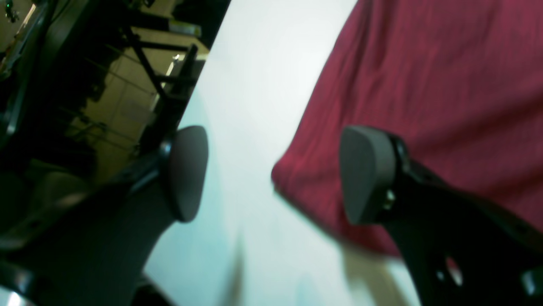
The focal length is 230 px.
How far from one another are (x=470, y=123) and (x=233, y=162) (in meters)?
0.175

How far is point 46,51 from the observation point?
1.185ft

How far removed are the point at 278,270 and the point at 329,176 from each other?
0.075m

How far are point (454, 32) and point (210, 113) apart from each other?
0.724ft

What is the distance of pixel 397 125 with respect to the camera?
153 millimetres

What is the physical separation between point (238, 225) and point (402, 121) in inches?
5.73

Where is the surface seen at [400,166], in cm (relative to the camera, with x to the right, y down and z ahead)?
(4.0, 0.3, 7.3)

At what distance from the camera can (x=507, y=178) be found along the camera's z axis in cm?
11.7

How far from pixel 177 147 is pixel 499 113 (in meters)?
0.167

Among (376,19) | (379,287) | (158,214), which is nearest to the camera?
(158,214)

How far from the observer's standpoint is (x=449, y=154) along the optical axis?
13.4 centimetres

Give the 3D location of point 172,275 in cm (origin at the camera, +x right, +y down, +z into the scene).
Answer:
(-9.5, 10.9, 20.9)

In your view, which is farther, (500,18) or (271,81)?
(271,81)

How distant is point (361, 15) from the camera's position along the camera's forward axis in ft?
0.631

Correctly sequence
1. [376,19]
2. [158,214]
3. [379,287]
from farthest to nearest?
[376,19] → [379,287] → [158,214]

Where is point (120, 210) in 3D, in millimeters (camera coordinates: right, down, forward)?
(-42, 15, 62)

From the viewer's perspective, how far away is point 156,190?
7.5cm

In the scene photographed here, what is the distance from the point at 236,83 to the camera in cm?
25.0

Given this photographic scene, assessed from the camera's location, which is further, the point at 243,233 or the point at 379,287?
the point at 243,233

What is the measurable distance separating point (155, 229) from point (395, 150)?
83 mm

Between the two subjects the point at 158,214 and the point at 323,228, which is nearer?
the point at 158,214

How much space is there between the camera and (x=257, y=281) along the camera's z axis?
6.56 inches

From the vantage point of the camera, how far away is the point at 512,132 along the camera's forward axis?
122 mm
